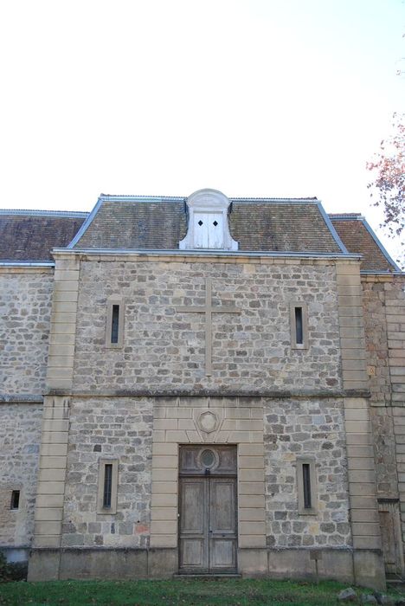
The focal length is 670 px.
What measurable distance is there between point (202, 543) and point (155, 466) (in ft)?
6.07

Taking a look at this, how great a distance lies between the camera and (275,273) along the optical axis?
15.5 meters

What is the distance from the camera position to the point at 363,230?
19.2m

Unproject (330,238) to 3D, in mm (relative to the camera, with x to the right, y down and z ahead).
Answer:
(3131, -1582, 16500)

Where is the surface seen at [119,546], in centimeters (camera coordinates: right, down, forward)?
(-167, 491, 1355)

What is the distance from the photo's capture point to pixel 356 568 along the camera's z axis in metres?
13.5

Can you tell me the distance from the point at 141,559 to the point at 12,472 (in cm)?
384

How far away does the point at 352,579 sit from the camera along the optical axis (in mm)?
13391

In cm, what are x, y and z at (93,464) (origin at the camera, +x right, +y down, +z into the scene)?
(-227, 337, 1405)

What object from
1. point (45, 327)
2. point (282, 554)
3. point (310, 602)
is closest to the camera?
point (310, 602)

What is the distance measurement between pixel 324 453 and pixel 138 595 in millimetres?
4910

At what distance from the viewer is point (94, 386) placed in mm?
14523

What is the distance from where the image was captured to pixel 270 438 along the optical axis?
14328 millimetres

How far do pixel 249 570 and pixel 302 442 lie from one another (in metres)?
2.80

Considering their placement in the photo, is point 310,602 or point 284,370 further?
point 284,370

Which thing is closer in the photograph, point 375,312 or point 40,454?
point 40,454

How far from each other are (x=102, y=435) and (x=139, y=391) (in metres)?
1.20

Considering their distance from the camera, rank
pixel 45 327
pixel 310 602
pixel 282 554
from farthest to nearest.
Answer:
pixel 45 327 → pixel 282 554 → pixel 310 602

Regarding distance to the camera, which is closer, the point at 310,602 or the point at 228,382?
the point at 310,602

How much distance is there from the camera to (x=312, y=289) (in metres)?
15.4

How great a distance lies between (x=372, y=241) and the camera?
18672mm

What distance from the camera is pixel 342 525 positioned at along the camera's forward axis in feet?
45.4

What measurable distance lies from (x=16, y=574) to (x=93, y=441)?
3169 mm
